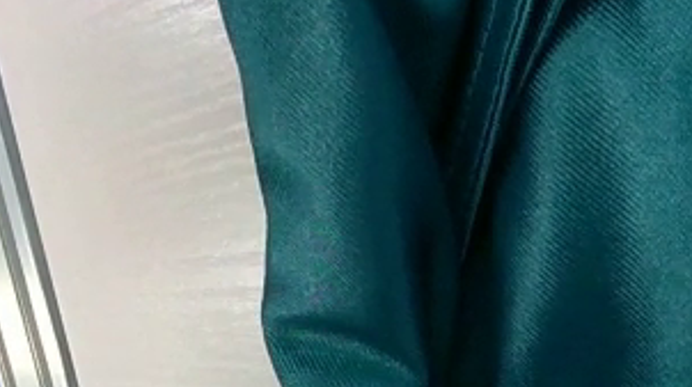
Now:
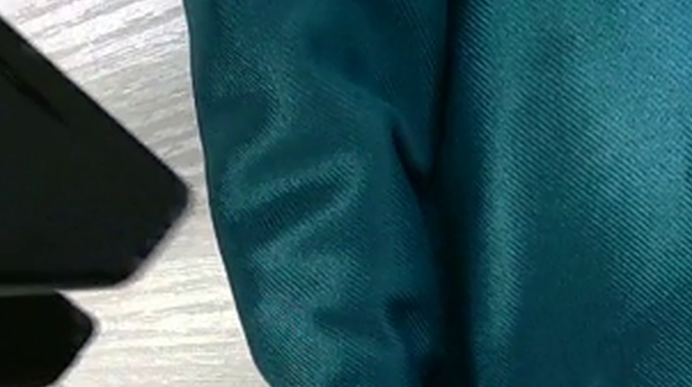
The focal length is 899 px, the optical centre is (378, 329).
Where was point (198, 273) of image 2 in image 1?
hidden
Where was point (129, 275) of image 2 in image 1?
moved
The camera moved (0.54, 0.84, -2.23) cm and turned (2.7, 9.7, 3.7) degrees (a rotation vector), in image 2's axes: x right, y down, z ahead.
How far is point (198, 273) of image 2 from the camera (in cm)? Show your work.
In image 1: hidden, so can't triangulate
Depth by eye ≈ 17.2 cm
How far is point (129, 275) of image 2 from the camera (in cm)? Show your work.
In image 1: it moved, so can't triangulate
Depth by eye ≈ 8.3 cm
